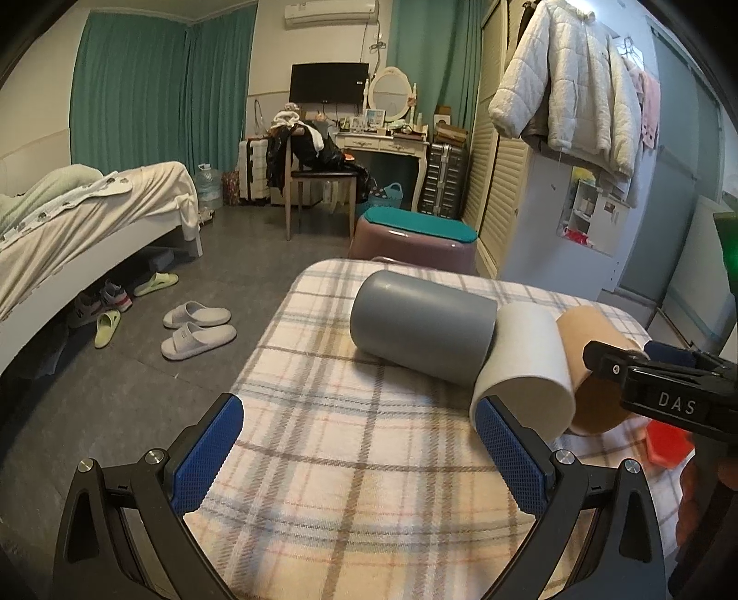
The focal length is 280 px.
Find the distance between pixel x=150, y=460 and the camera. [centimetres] 5.8 centimetres
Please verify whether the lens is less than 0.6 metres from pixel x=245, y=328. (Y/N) N
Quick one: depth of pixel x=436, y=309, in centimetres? 18.9 centimetres
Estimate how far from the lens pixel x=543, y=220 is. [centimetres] 96.0 centimetres
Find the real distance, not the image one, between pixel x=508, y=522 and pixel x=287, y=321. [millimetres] 247 millimetres
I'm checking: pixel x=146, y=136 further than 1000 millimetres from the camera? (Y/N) Y
